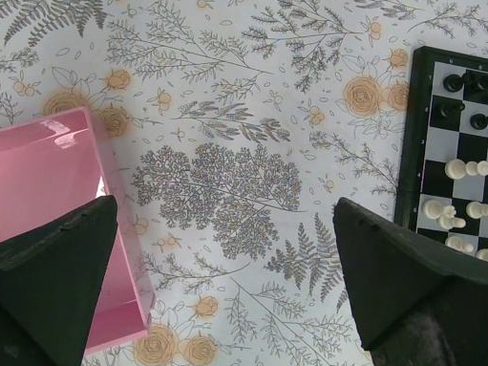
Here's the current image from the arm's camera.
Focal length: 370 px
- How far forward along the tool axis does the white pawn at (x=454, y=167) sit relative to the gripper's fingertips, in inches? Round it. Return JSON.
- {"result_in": 5}
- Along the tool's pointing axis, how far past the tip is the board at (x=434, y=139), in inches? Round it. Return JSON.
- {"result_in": 6}
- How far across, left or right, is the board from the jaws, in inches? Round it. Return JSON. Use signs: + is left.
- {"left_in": -8}
